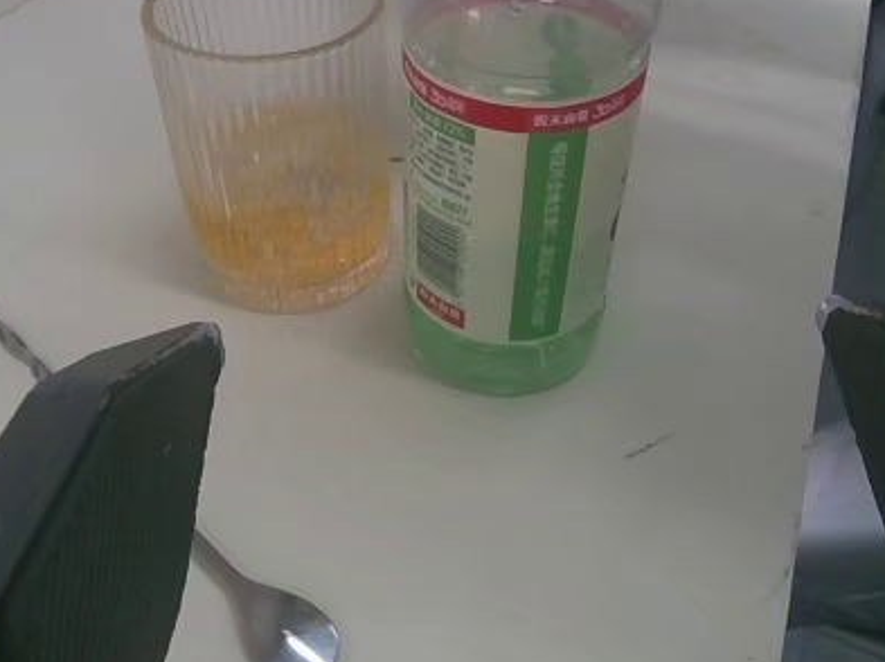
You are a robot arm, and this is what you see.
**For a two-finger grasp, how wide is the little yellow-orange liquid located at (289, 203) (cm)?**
6.2 cm, roughly.

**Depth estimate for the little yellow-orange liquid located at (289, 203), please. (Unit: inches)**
Close to 10.4 in.

